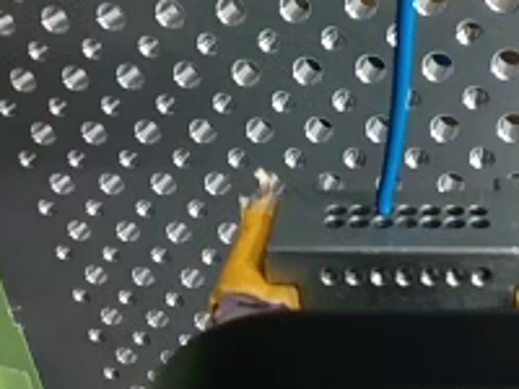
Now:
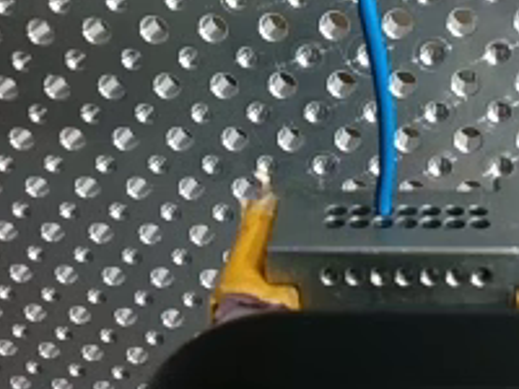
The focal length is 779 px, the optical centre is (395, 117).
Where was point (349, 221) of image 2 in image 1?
on the gripper
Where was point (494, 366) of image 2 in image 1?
on the gripper
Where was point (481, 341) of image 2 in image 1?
on the gripper
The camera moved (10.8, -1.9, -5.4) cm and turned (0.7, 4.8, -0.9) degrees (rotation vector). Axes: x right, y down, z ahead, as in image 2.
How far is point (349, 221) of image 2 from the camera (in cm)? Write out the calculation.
In image 1: it moves with the camera, so can't triangulate
Estimated depth ≈ 12.9 cm
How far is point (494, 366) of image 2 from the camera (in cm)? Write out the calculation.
In image 1: it moves with the camera, so can't triangulate
Estimated depth ≈ 8.3 cm
